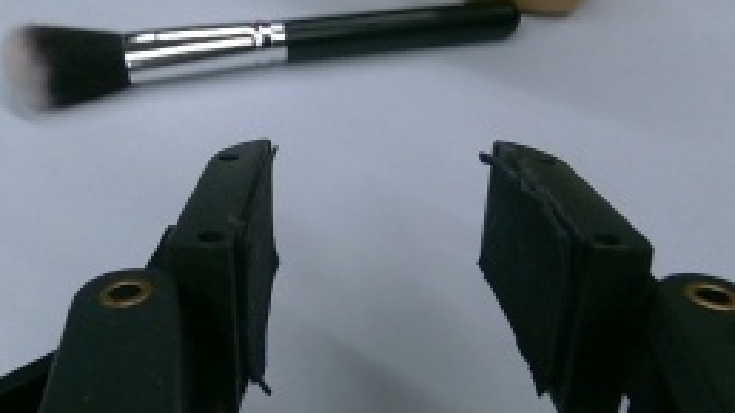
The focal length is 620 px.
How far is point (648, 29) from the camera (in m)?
0.202
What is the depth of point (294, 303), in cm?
14.0
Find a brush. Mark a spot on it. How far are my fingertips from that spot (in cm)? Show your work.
Where the fingertips would meet: at (375, 203), depth ≈ 11.2 cm
Brush: at (69, 64), depth ≈ 16.8 cm
Forward = object depth - fingertip depth = 16.8 - 11.2 = 5.6 cm
Right of the fingertips ≈ -7.8 cm
Down from the fingertips ≈ -3.5 cm
Distance = sqrt(forward^2 + right^2 + down^2) = sqrt(5.6^2 + (-7.8)^2 + (-3.5)^2) = 10.2 cm
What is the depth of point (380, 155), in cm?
16.7
